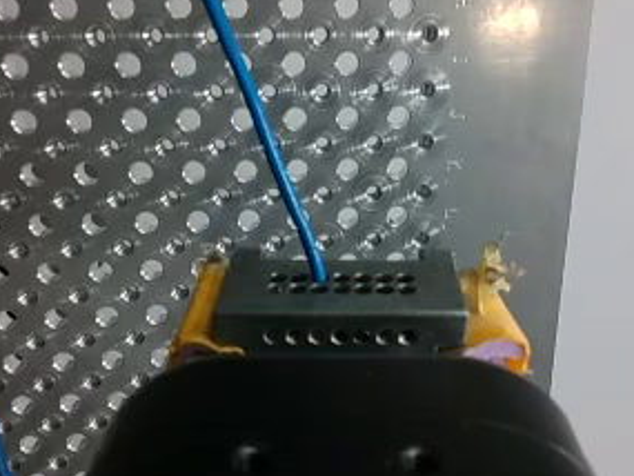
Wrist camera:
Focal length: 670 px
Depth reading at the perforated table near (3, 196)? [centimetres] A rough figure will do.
28
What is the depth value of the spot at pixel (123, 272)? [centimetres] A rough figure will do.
30
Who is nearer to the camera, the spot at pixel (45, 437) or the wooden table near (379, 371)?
Not in view
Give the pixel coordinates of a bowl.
Bowl not found
